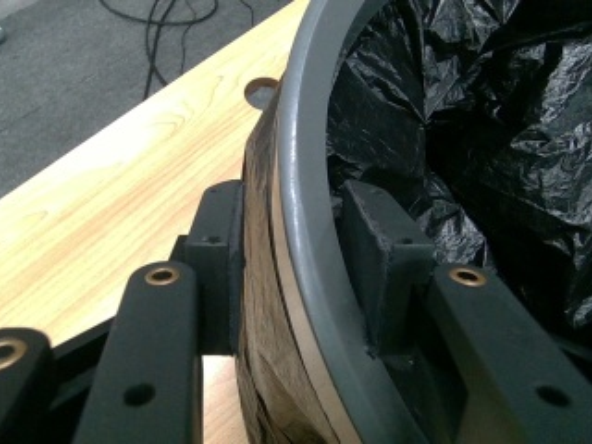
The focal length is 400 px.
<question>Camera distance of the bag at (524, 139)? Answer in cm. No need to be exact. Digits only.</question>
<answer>19</answer>
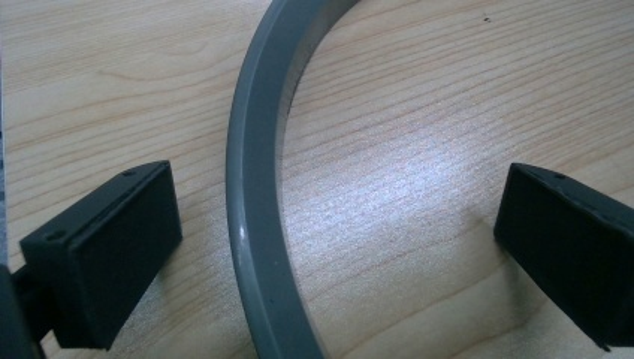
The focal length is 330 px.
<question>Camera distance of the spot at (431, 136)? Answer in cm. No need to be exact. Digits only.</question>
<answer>11</answer>
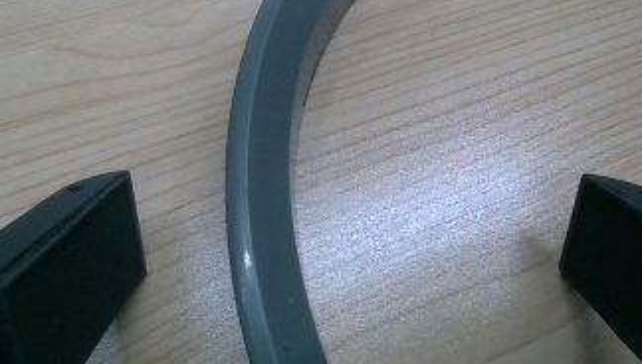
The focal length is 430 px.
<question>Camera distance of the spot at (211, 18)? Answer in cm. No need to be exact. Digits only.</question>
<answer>13</answer>
